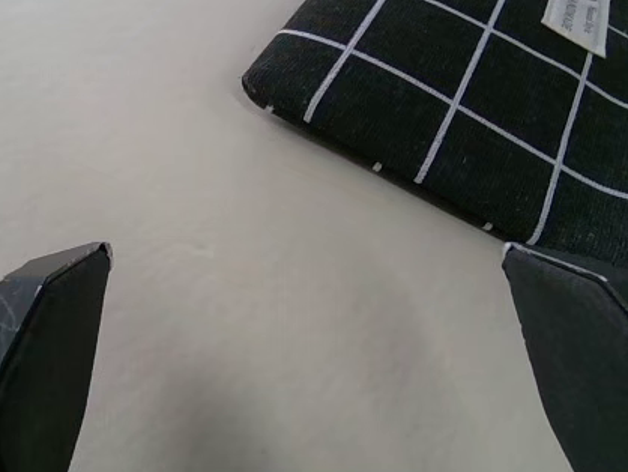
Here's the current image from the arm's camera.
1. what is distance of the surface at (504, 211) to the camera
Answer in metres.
0.177
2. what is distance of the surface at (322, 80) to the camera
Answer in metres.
0.180
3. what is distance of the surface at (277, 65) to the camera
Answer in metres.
0.180
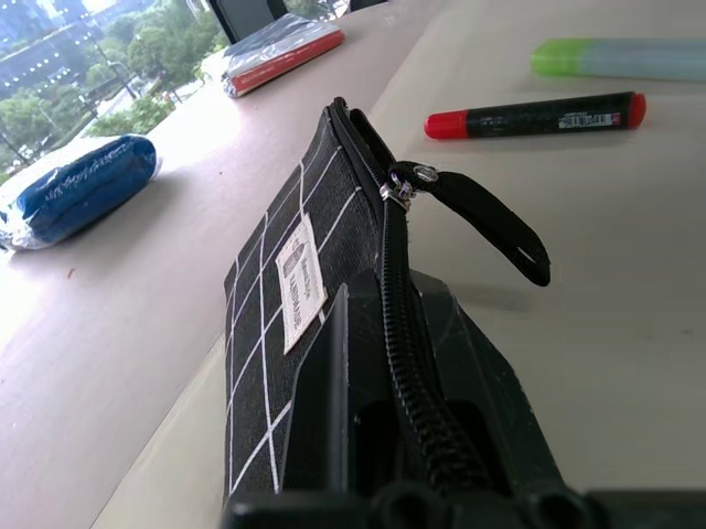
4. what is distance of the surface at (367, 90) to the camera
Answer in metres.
0.397
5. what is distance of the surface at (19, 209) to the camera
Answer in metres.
0.372
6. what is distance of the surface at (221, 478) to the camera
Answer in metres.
0.174
